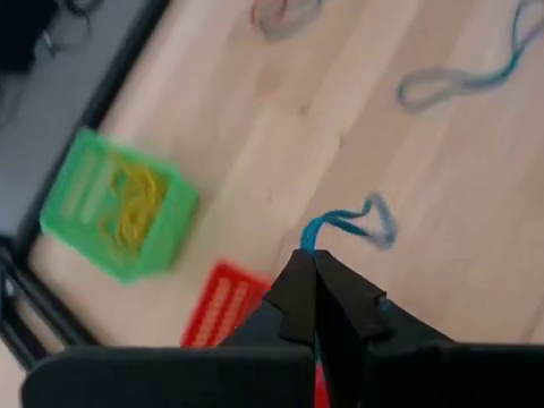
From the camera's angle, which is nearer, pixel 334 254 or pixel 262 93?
pixel 334 254

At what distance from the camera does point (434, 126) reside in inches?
12.15

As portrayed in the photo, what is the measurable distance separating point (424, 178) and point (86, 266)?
1.228ft

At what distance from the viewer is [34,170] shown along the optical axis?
1826 millimetres

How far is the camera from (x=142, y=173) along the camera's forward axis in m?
0.406

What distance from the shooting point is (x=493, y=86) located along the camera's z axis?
0.298m

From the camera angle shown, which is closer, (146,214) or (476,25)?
(476,25)

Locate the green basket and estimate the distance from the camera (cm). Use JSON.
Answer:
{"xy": [118, 204], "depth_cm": 42.3}

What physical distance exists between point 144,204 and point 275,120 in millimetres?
170

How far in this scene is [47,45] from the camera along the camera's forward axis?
202.9cm

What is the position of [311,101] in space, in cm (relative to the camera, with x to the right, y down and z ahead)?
(3.8, -10.0, 35.9)

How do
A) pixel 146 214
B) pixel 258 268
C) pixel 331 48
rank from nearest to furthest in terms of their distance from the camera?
pixel 258 268
pixel 331 48
pixel 146 214

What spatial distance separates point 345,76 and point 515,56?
5.51 inches

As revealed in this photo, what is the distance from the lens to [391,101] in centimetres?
32.8

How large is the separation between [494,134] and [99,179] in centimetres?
39.9

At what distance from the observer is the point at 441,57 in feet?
1.053

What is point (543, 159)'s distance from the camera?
27.3 centimetres

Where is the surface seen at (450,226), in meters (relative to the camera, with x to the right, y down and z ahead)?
(0.140, 0.017, 0.286)
